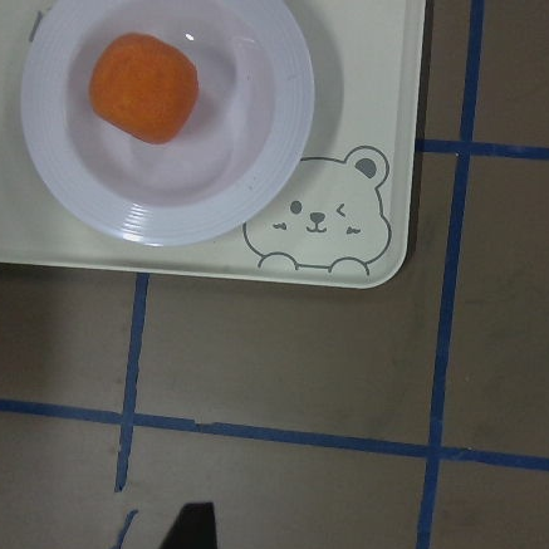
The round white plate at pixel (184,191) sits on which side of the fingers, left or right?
Left

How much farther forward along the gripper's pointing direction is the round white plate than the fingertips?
0.319 m

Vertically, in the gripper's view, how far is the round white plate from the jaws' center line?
Up by 0.111 m

